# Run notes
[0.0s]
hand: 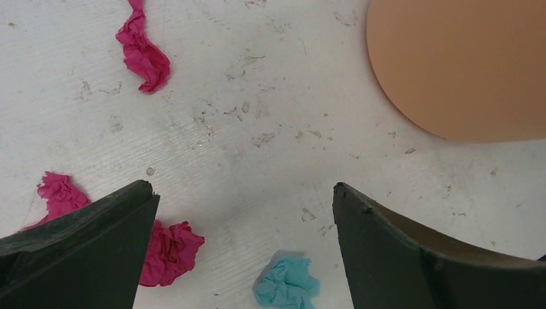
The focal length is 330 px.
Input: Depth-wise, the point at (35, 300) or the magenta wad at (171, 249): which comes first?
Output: The point at (35, 300).
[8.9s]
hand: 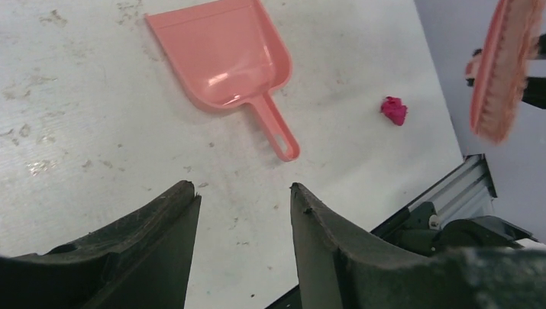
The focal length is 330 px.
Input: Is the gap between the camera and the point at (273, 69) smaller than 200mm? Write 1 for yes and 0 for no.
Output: 0
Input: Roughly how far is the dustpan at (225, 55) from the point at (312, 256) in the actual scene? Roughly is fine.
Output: 325mm.
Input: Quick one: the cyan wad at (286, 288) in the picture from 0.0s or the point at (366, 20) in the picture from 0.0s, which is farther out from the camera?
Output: The point at (366, 20) in the picture from 0.0s.
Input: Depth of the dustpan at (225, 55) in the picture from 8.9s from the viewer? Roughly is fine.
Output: 377mm.
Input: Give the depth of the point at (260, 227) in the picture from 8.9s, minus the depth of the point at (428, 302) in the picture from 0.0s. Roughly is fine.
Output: 311mm.
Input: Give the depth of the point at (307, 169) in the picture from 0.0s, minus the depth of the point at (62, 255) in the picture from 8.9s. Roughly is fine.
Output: 240mm.
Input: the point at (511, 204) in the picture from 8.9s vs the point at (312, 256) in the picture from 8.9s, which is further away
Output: The point at (511, 204) in the picture from 8.9s.
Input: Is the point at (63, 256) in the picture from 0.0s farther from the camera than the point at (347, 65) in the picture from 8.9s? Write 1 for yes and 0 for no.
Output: 0
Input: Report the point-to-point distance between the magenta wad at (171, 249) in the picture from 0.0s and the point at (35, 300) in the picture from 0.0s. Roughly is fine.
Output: 193mm.
